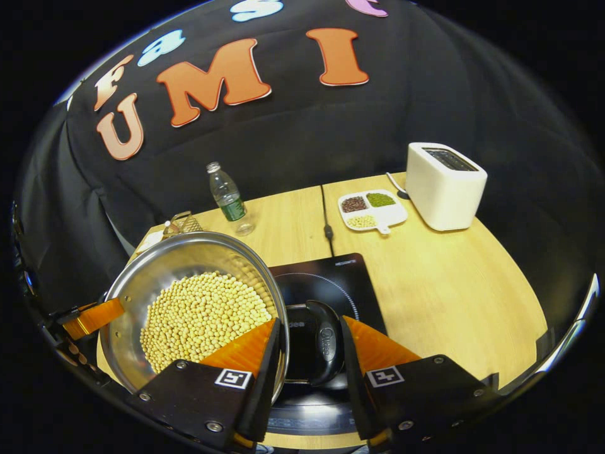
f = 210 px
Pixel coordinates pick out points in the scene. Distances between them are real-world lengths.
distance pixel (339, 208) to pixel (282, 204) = 7.7in.
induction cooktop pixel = (343, 280)
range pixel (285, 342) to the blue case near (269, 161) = Not in the image.
